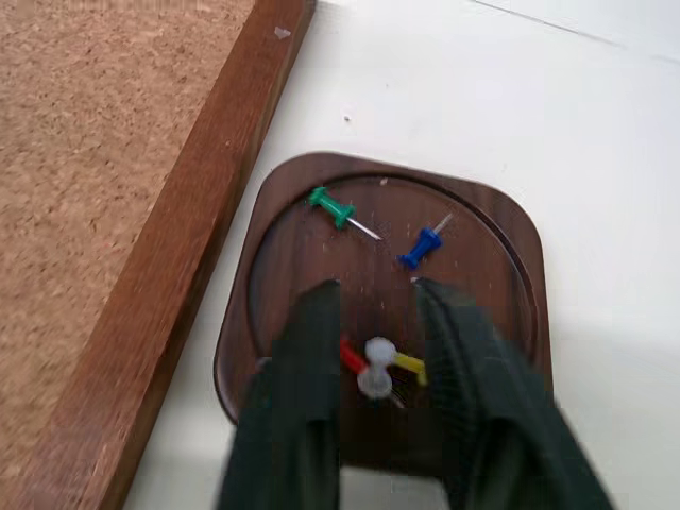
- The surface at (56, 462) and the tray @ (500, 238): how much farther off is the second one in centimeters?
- around 4.7 cm
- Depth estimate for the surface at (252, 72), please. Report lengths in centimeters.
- around 14.0 cm
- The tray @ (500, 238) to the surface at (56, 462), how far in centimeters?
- around 13.0 cm
